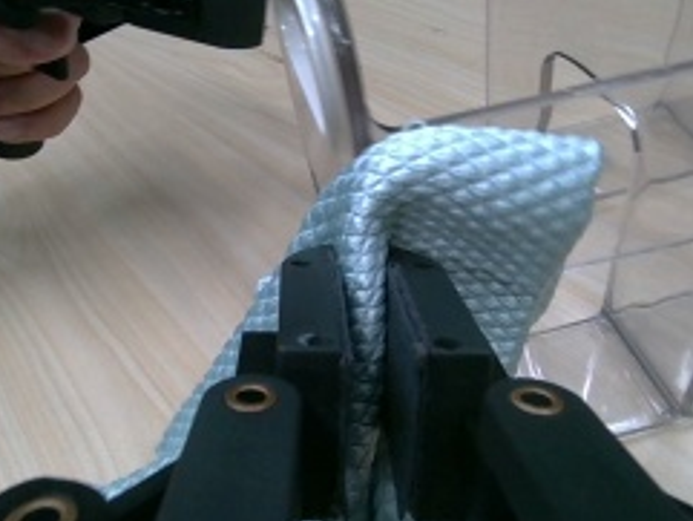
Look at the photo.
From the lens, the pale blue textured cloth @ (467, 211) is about 3.8 inches away.
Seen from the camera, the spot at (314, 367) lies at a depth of 2.9 inches.
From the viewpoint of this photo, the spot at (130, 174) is 12.9 inches away.
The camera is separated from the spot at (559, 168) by 3.8 inches.
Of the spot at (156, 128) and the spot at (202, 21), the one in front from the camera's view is the spot at (202, 21).
